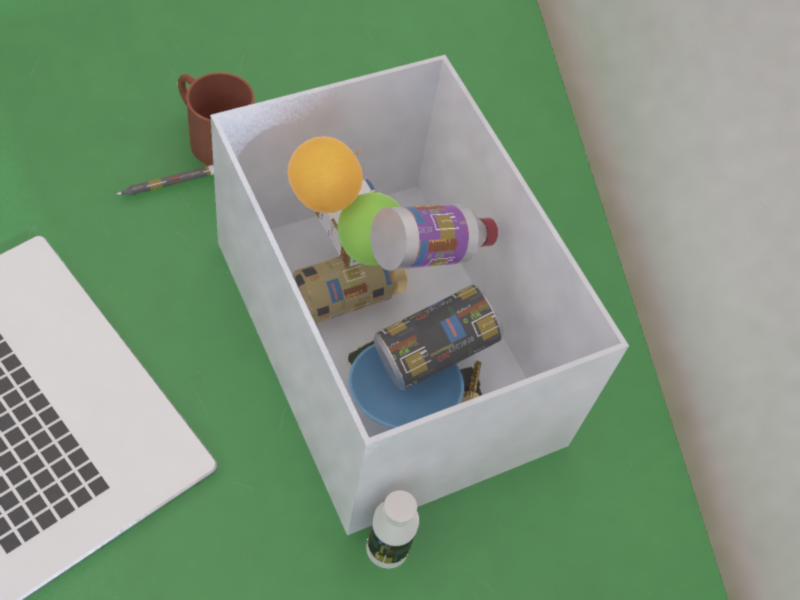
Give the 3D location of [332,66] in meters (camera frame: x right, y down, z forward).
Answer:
(-0.089, -0.309, 1.386)

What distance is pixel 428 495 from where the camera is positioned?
41.65 inches

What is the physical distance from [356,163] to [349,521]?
352mm

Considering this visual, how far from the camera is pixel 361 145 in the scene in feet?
3.849

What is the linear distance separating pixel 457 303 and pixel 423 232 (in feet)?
0.332

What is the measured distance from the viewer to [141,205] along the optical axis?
1.234m

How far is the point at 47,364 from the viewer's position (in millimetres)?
1099

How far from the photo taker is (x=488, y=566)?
3.443 feet

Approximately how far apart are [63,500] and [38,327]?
20.1 centimetres

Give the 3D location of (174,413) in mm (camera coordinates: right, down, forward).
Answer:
(-234, 118, 1086)

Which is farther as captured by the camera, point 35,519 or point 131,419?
point 131,419

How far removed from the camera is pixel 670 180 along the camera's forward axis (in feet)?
3.922

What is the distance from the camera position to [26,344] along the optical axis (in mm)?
1108

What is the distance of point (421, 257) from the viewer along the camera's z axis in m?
1.012

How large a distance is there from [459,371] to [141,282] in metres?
0.374

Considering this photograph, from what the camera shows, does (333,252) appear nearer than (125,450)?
No

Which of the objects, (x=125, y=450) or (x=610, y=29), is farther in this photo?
(x=610, y=29)
